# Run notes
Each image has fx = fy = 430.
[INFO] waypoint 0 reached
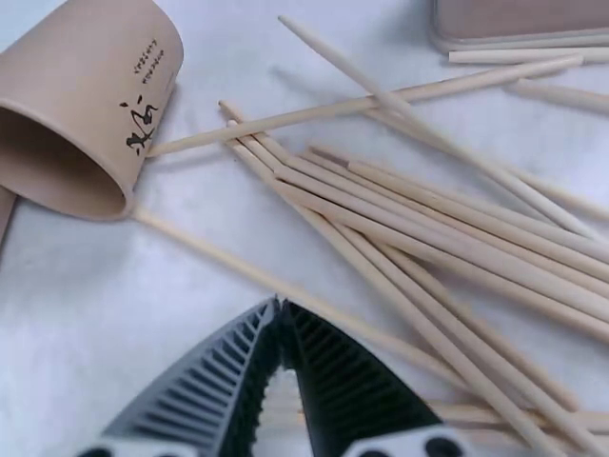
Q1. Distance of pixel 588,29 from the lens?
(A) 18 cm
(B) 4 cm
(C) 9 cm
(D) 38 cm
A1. A

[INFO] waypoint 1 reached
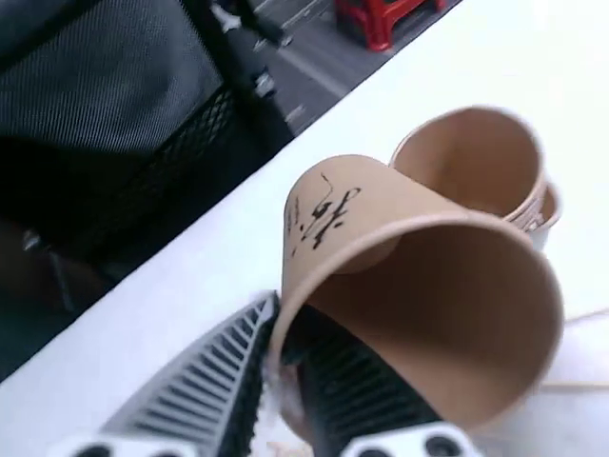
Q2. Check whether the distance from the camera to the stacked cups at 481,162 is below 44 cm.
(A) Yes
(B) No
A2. A

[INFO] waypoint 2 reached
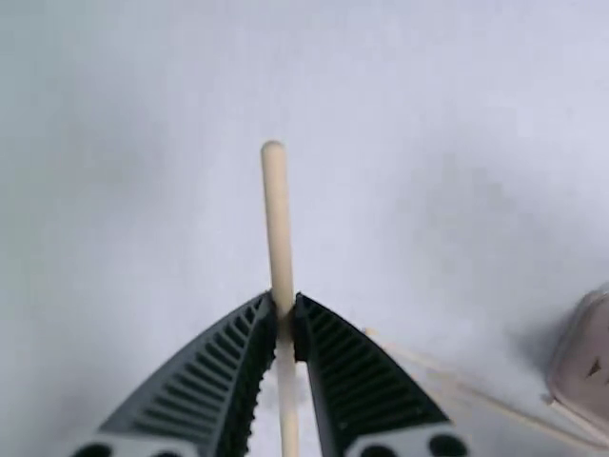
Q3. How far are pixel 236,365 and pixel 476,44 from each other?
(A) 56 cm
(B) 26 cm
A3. B

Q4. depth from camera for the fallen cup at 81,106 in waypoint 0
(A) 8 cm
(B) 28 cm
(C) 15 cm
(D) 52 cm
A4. C

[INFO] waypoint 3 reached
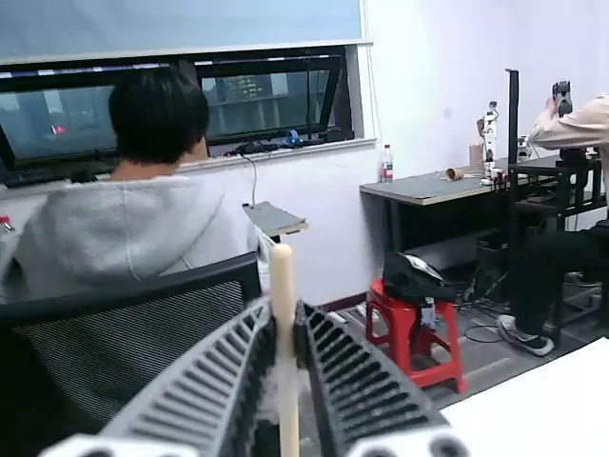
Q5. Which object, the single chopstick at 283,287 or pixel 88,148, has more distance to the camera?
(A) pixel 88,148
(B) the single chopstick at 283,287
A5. A

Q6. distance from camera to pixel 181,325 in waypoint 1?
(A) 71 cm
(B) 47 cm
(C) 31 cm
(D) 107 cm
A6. B

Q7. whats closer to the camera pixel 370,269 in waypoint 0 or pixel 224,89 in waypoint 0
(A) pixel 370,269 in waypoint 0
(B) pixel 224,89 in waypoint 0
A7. A

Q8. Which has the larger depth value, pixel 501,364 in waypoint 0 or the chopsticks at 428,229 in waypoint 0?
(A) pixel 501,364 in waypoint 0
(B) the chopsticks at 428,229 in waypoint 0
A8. B

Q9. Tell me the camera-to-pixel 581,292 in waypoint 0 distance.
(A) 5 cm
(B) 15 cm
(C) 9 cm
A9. B

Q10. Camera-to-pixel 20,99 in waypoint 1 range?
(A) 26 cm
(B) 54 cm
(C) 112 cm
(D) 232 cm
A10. B

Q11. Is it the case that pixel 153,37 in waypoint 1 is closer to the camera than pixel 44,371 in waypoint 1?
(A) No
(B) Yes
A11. A

